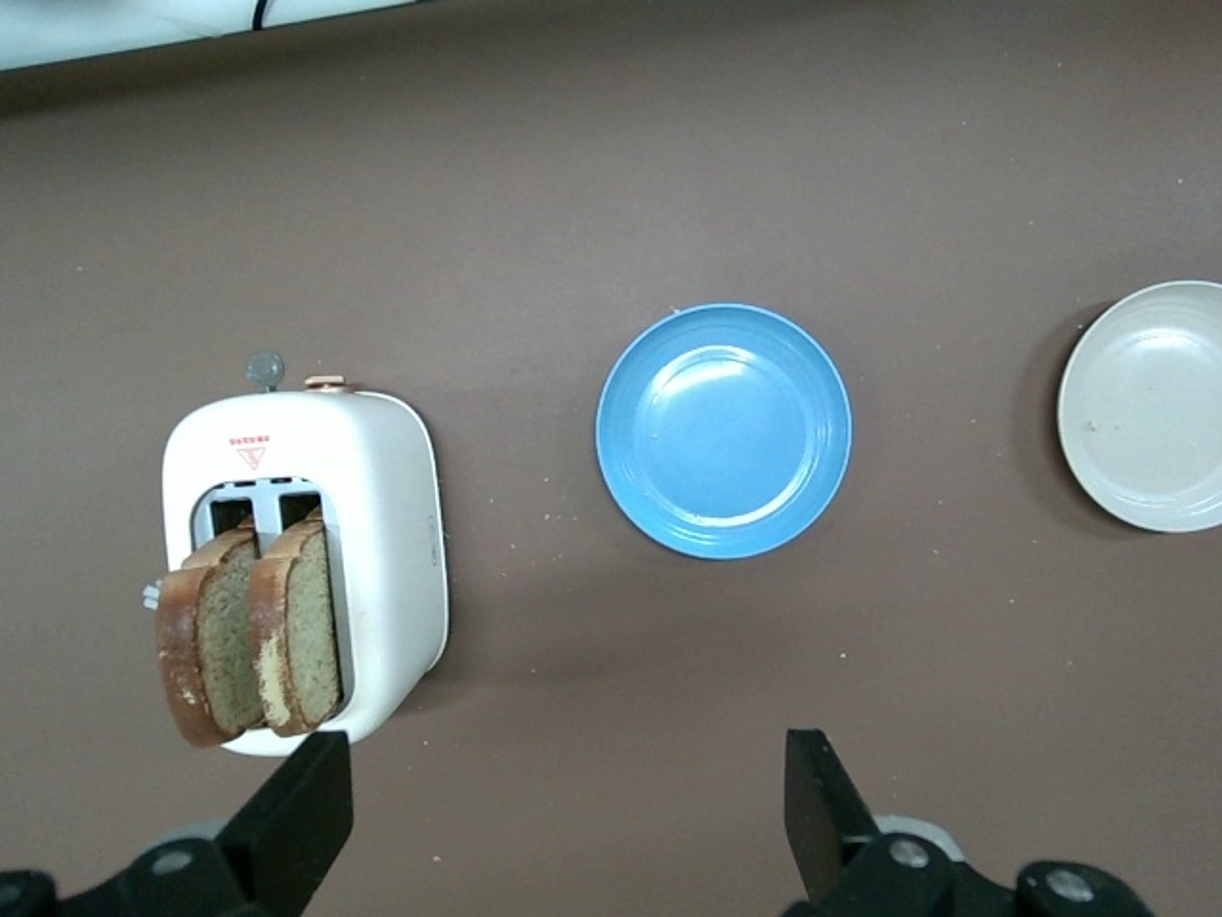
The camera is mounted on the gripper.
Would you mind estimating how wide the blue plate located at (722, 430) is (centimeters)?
19.9 cm
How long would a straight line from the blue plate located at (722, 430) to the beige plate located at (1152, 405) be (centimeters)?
35.1 cm
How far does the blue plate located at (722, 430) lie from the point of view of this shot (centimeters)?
59.1 cm
